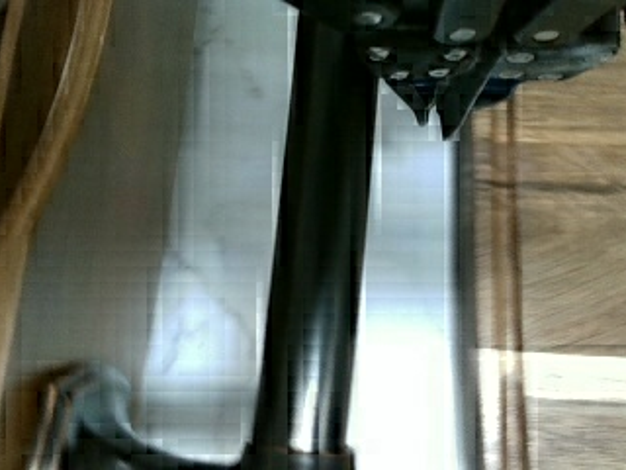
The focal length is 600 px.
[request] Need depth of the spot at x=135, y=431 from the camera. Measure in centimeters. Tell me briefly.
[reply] The distance between the lens and the spot at x=135, y=431 is 19.9 centimetres.
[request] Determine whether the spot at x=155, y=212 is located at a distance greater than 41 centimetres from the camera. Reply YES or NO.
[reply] NO.
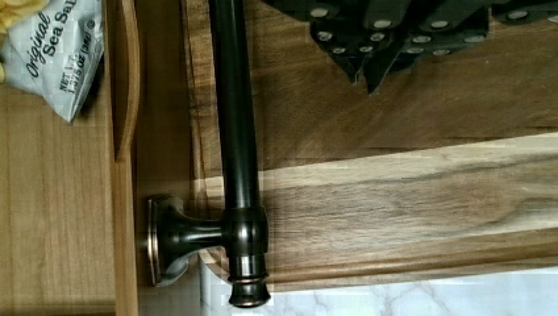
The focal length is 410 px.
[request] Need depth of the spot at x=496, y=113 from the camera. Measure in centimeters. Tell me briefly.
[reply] The distance between the lens and the spot at x=496, y=113 is 29.3 centimetres.
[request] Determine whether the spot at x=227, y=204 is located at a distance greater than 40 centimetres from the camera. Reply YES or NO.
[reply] NO.
